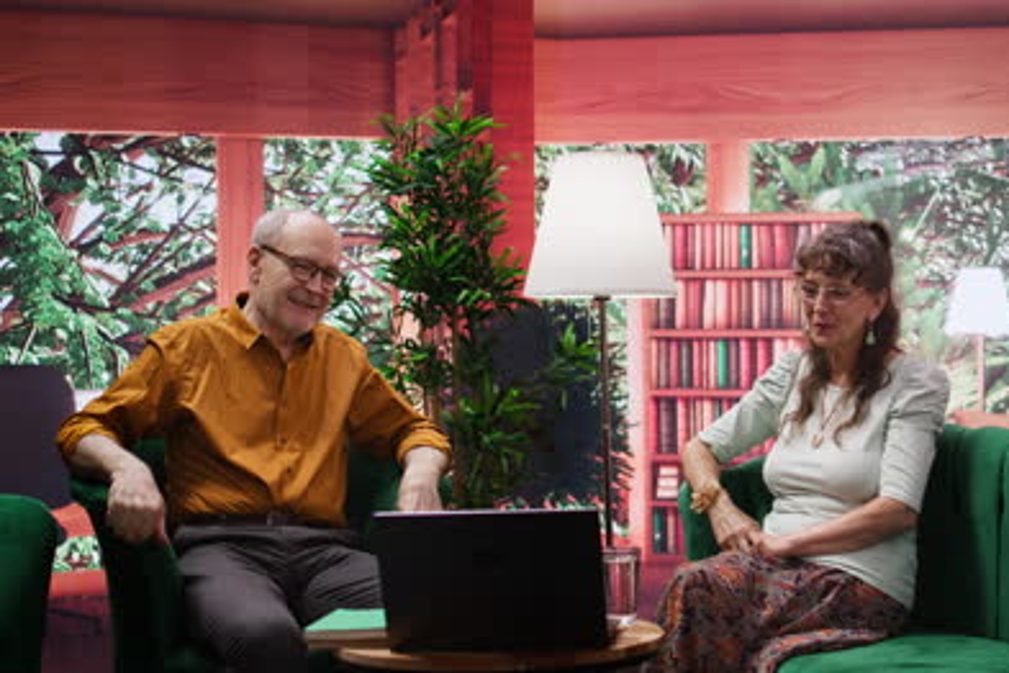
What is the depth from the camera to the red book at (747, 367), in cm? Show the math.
Edge pixels: (748, 339), (746, 388)
True span parallel to the image plane ≈ 25.0 cm
Span in the image = √((748 − 746)² + (388 − 339)²) = 49 px
Focal length ≈ 1430 px
Distance = focal length × true span ÷ span in the image = 1430 × 25.0 ÷ 49 = 729.6 cm
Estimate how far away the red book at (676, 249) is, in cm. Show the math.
Edge pixels: (674, 223), (683, 269)
True span parallel to the image plane ≈ 23.8 cm
Span in the image = √((683 − 674)² + (269 − 223)²) = 47 px
Distance = focal length × true span ÷ span in the image = 1430 × 23.8 ÷ 47 = 724.1 cm
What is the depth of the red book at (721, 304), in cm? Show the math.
Edge pixels: (722, 280), (722, 329)
True span parallel to the image plane ≈ 24.7 cm
Span in the image = 329 − 280 = 49 px
Distance = focal length × true span ÷ span in the image = 1430 × 24.7 ÷ 49 = 720.8 cm
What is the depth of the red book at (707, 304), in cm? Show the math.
Edge pixels: (710, 279), (707, 329)
True span parallel to the image plane ≈ 25.0 cm
Span in the image = √((710 − 707)² + (329 − 279)²) = 50 px
Distance = focal length × true span ÷ span in the image = 1430 × 25.0 ÷ 50 = 715.0 cm
